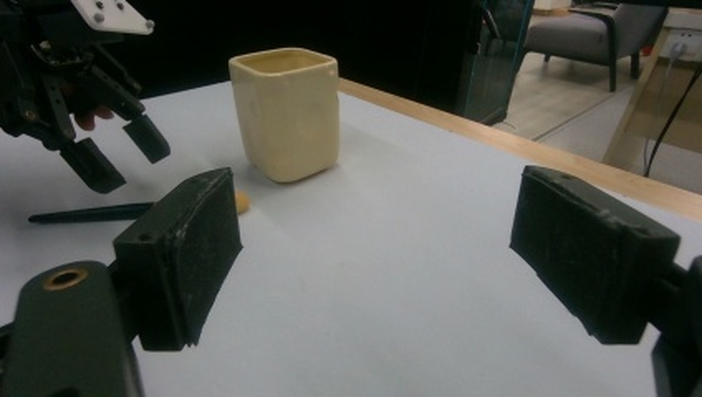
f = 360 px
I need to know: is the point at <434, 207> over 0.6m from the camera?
no
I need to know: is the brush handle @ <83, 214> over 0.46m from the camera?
no
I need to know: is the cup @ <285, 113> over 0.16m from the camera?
yes
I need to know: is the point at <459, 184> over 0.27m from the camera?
yes
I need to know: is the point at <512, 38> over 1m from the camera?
yes
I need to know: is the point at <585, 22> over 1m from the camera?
yes
